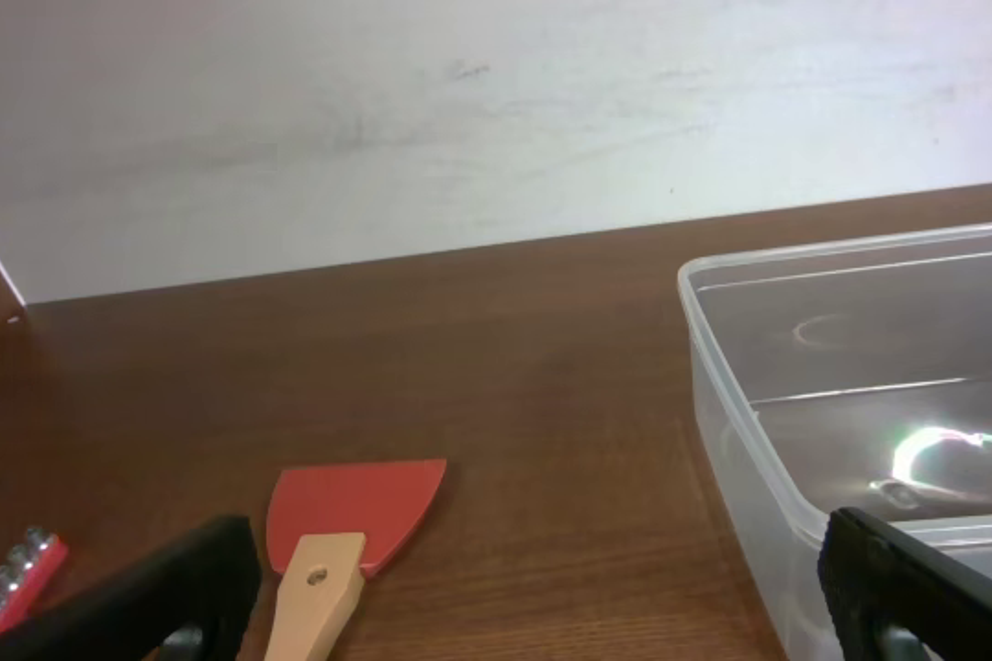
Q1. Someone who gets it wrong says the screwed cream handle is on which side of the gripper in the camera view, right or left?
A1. right

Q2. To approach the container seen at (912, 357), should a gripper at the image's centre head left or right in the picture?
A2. right

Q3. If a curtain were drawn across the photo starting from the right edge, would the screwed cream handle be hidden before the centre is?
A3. no

